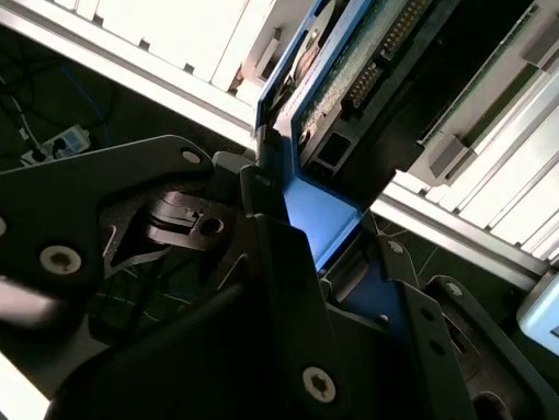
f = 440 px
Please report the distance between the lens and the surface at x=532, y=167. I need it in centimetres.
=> I'd estimate 39 centimetres.
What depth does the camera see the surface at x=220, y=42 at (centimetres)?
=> 34 centimetres, roughly.
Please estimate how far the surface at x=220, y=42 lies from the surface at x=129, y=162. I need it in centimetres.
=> Straight line: 28 centimetres.
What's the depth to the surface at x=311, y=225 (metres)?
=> 0.13 metres, roughly.
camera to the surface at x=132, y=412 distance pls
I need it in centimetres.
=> Roughly 6 centimetres.
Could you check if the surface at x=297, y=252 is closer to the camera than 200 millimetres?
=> yes
